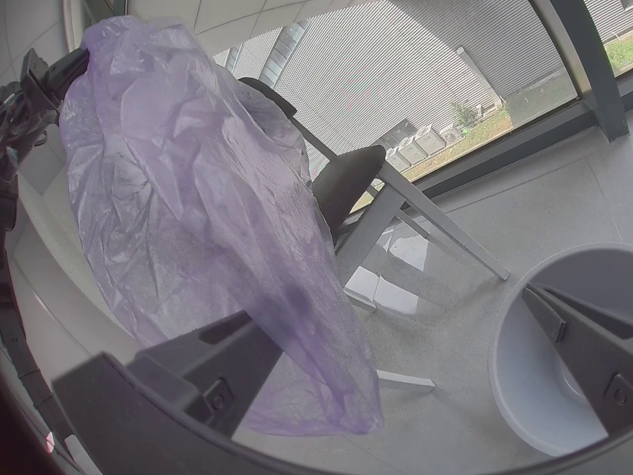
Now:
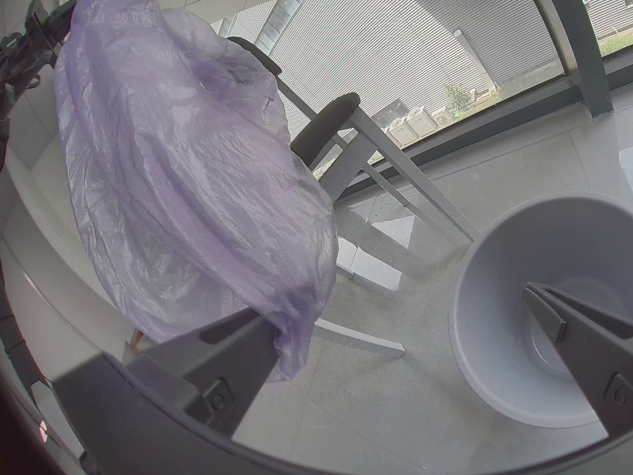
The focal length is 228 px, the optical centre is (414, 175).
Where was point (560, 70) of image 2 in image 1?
[573, 93]
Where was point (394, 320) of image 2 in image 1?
[421, 355]
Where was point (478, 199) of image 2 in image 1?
[500, 230]
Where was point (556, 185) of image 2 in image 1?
[578, 214]
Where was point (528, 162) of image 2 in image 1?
[548, 191]
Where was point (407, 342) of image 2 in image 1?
[437, 377]
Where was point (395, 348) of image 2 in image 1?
[425, 384]
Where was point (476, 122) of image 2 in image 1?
[493, 150]
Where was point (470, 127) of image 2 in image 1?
[486, 156]
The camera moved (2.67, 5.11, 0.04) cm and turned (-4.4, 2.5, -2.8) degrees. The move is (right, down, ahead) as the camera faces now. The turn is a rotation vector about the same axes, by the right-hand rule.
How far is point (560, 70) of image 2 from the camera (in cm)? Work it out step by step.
Match in image 1: (573, 93)
Lens distortion: too large to triangulate
Depth by eye ~ 57.8 cm
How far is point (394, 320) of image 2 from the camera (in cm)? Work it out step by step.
Match in image 1: (421, 355)
Lens distortion: too large to triangulate
Depth by eye ~ 52.7 cm
